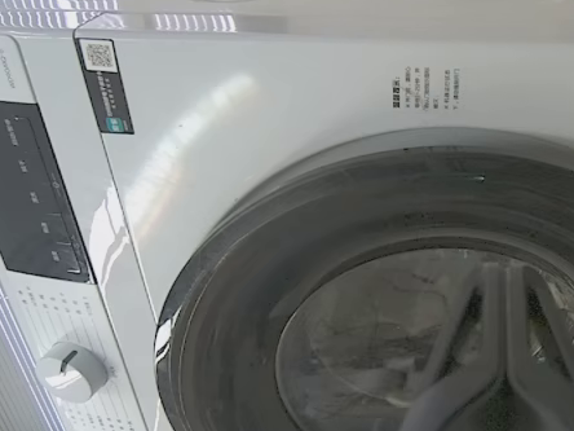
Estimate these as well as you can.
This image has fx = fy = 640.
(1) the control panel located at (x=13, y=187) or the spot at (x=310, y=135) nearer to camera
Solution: the spot at (x=310, y=135)
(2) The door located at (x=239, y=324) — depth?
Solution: about 516 mm
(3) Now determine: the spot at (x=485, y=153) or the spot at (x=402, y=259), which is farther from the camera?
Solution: the spot at (x=402, y=259)
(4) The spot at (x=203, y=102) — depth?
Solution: about 472 mm
